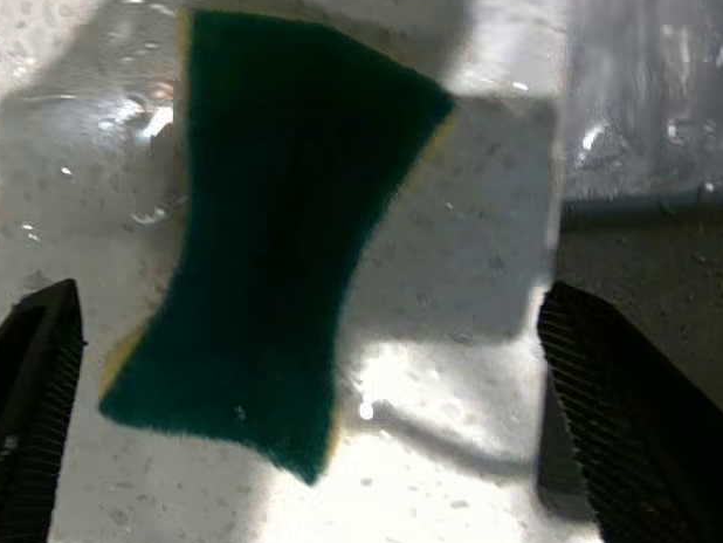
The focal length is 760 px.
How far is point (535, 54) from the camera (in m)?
0.163
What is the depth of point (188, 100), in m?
0.151
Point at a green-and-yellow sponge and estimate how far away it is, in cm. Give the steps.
Position in the image: (272, 239)
Opposite edges: (203, 437), (332, 30)
Apparent size = √((332 − 203)² + (437 − 30)²) = 427 px
Real size ≈ 9.4 cm
Depth = focal length × real size / apparent size = 760 × 9.4 / 427 = 16.7 cm
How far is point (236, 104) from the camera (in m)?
0.150
